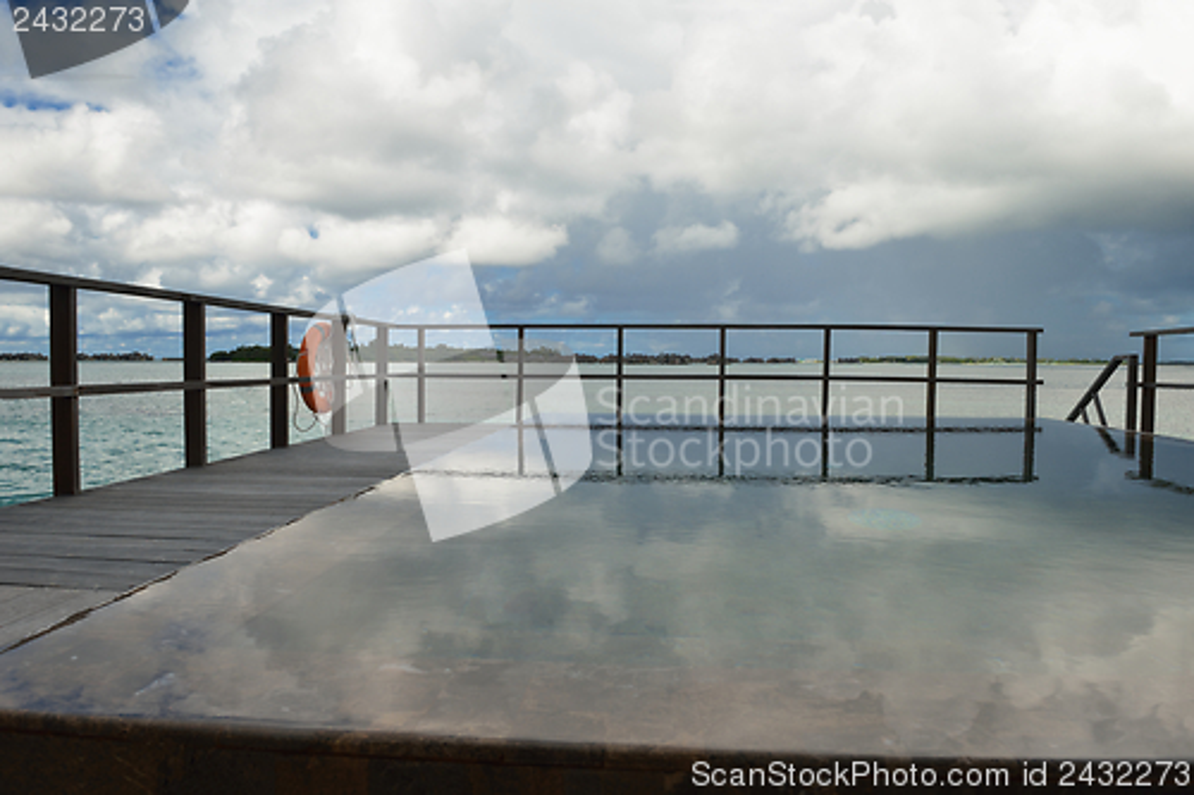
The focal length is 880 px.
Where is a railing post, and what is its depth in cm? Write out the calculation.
Position in the image: (65, 380)
Edge pixels: (63, 285), (68, 495)
Span in pixels = sqrt((68 - 63)^2 + (495 - 285)^2) = 210 px
True span: about 102.1 cm
Distance = focal length * true span / span in pixels = 880 * 102.1 / 210 = 427.8 cm
